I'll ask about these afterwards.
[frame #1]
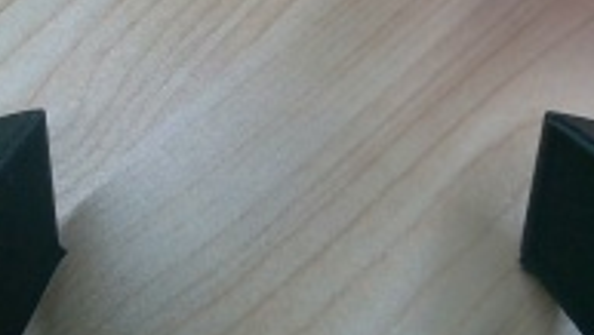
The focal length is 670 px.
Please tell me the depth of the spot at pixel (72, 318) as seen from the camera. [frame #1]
approx. 0.097 m
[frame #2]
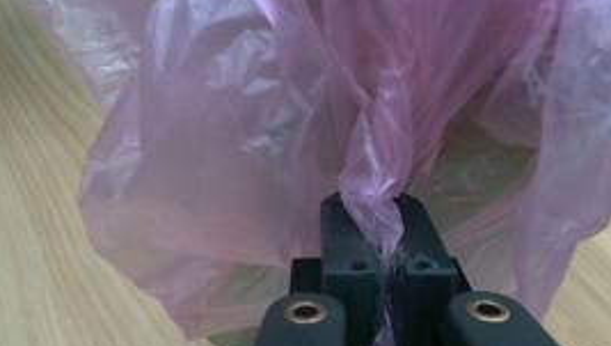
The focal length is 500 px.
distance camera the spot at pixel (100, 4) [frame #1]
approx. 0.121 m
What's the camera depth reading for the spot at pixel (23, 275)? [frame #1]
approx. 0.078 m
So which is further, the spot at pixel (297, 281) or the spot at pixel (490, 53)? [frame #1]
the spot at pixel (490, 53)
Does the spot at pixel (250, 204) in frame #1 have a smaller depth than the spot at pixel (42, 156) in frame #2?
yes
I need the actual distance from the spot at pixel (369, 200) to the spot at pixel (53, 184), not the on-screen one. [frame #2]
approx. 0.213 m
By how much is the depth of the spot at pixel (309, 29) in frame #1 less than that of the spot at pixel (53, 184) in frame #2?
0.132 m
